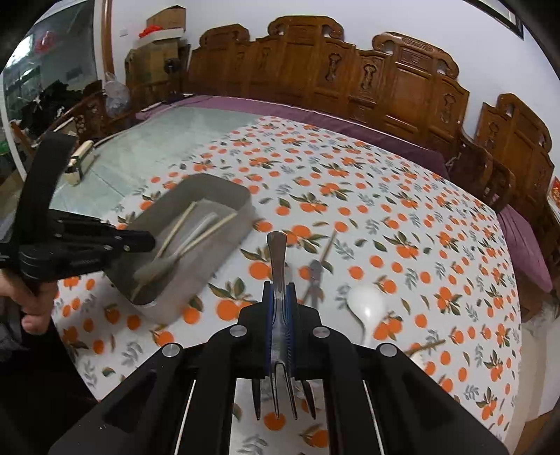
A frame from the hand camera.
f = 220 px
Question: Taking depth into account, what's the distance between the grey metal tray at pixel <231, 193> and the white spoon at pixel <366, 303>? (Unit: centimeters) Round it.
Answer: 24

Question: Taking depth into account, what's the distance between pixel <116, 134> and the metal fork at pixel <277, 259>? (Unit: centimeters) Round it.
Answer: 94

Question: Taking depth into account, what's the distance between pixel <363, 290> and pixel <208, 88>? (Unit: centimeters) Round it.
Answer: 186

